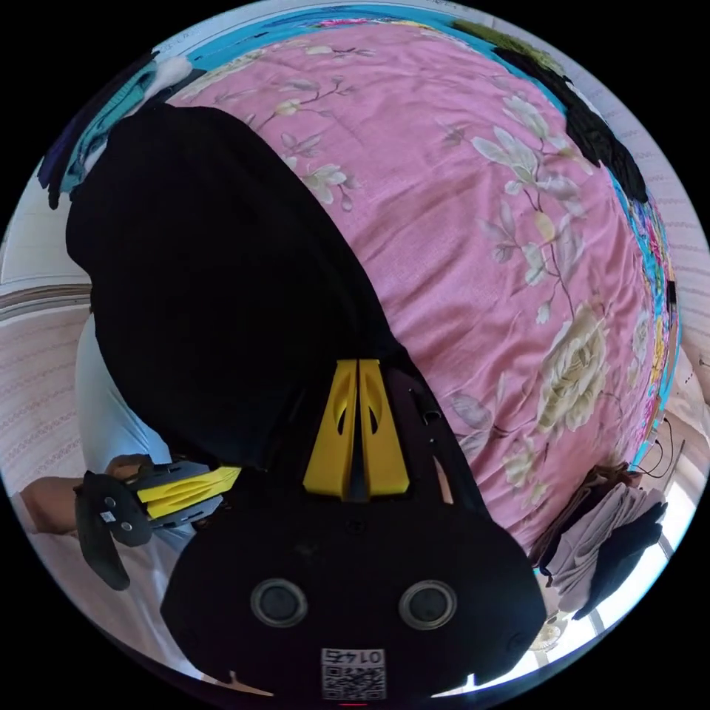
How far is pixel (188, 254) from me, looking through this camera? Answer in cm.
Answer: 12.6 cm
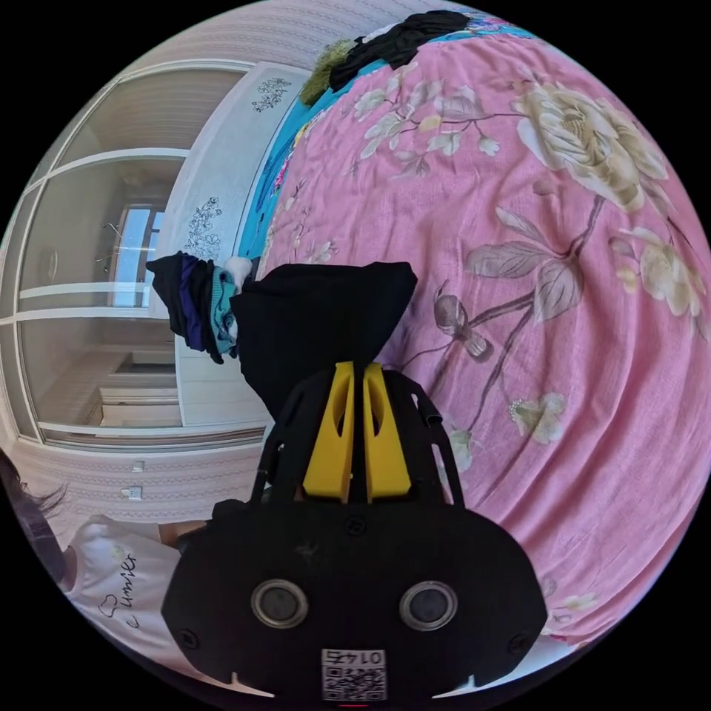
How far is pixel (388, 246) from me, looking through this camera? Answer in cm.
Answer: 19.9 cm
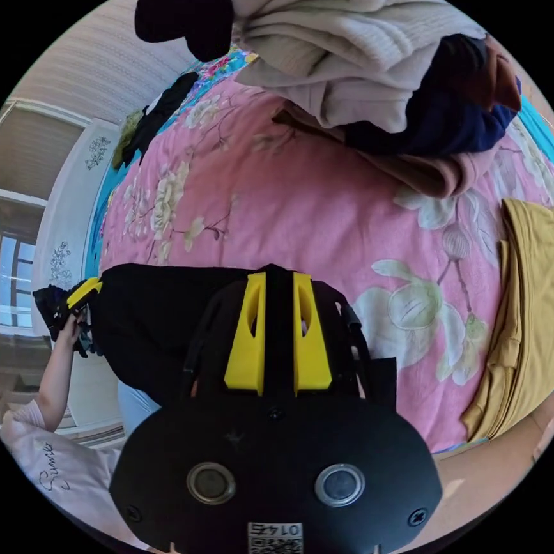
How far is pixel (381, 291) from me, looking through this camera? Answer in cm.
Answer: 15.7 cm
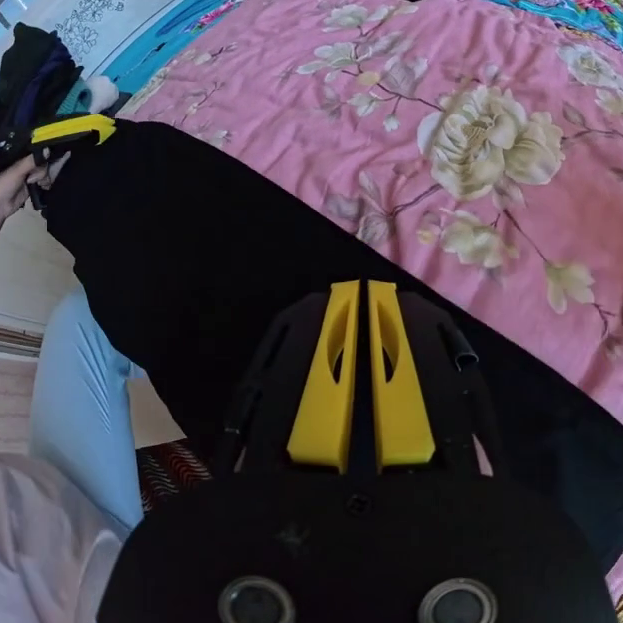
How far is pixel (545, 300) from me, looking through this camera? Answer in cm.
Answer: 19.4 cm
